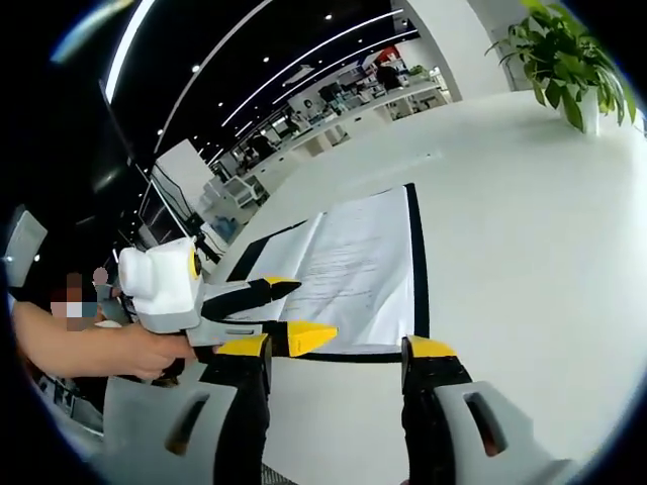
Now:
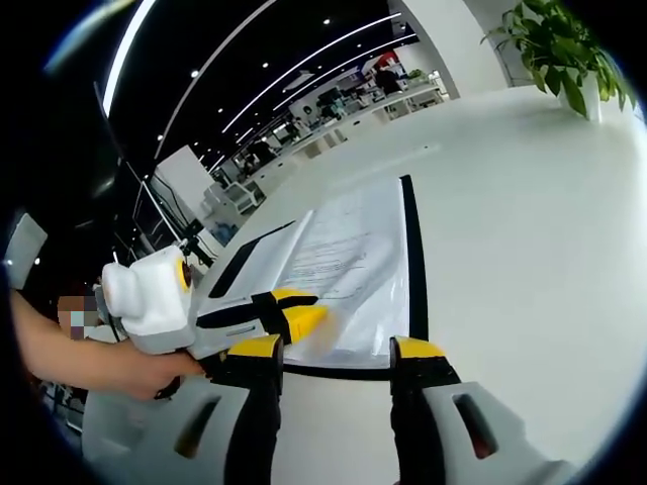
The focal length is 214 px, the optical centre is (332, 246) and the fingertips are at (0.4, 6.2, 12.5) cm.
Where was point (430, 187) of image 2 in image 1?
[433, 193]
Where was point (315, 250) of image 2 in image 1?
[328, 250]
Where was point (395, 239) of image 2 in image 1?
[402, 243]
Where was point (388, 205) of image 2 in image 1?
[395, 212]
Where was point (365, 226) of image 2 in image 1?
[375, 231]
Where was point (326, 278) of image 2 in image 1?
[339, 276]
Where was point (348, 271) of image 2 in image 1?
[360, 270]
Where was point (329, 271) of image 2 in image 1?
[342, 270]
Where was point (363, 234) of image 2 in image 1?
[373, 238]
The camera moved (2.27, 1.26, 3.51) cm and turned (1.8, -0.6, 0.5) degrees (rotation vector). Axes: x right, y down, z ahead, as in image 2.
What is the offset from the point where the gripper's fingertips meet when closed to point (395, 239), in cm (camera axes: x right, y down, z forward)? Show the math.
In image 1: (402, 243)
Lens distortion: too large to triangulate
Depth by eye ≈ 22.8 cm
Right of the camera ≈ 7.0 cm
Down from the camera ≈ -0.7 cm
Offset = (right, down, depth) − fingertips = (7.0, -0.7, 22.8) − (0.4, 6.2, 12.5) = (6.6, -6.9, 10.3) cm
Would closing now pinch that exact spot? no
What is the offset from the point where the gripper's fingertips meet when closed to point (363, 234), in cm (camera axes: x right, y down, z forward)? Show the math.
In image 1: (373, 238)
Lens distortion: small
Corrected for the turn = (373, 238) rotated by (-1.8, 0.6, -0.5) degrees = (375, 244)
Disparity in x = 375 − 363 = 12 px
Pixels from centre = 375 − 332 = 43 px
Depth = (focal length × move right − pixels from centre × move ahead) ÷ disparity = (214 × 2.27 − 43 × 3.51) ÷ 12 = (485.78 − 150.93) ÷ 12 = 334.85 ÷ 12 = 27.9 cm
Right of the camera = (x − centre x) × depth ÷ focal length = (363 − 332) × 27.9 ÷ 214 = 4.0 cm
Down from the camera = (y − centre y) × depth ÷ focal length = (234 − 246) × 27.9 ÷ 214 = -1.6 cm
Offset = (right, down, depth) − fingertips = (4.0, -1.6, 27.9) − (0.4, 6.2, 12.5) = (3.6, -7.8, 15.4) cm
Would closing now pinch that exact spot? no
